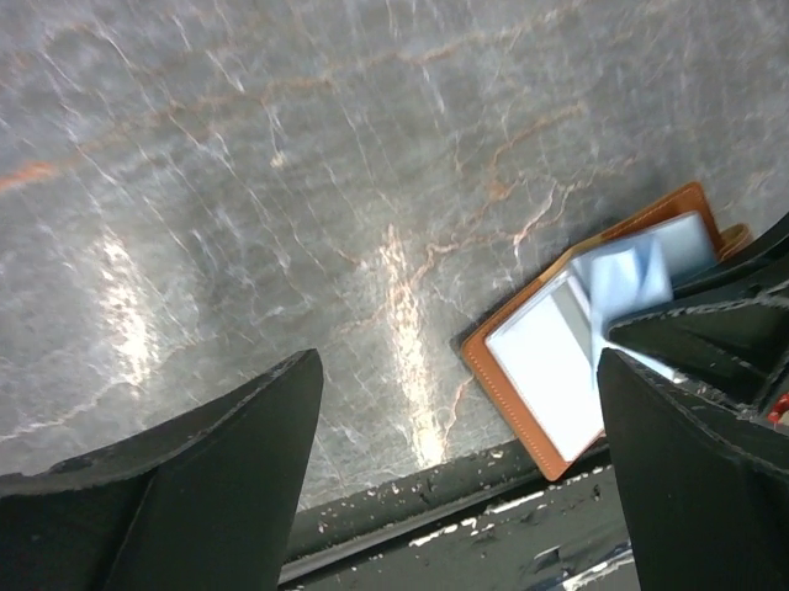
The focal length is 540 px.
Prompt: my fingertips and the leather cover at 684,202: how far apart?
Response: 0.199 meters

